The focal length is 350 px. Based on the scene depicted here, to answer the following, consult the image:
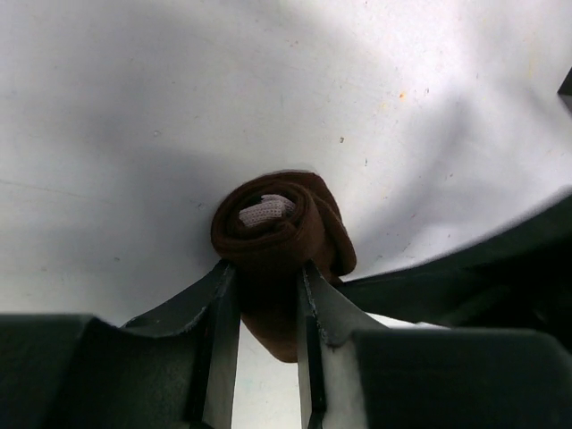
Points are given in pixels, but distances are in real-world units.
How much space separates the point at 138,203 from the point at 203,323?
6.4cm

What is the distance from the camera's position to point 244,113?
5.20 inches

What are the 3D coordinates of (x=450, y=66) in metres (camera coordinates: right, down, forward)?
(0.092, -0.083, 0.193)

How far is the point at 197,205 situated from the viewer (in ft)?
0.451

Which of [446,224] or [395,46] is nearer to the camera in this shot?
[395,46]

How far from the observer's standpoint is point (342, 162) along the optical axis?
0.576ft

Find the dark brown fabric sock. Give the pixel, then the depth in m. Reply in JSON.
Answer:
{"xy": [281, 224], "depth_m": 0.129}

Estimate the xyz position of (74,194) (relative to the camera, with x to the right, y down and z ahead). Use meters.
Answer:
(-0.066, -0.007, 0.110)

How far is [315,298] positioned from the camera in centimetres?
9.2

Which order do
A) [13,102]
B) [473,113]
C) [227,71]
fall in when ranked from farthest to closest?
1. [473,113]
2. [227,71]
3. [13,102]

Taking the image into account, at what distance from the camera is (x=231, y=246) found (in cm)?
13.0

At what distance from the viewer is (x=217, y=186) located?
0.457 ft

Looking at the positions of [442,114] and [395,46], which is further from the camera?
[442,114]

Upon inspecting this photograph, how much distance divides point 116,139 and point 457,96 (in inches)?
7.57

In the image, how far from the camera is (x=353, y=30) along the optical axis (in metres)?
0.144

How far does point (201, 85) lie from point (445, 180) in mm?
193

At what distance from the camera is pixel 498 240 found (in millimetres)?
158

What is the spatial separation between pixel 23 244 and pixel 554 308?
20.6 cm
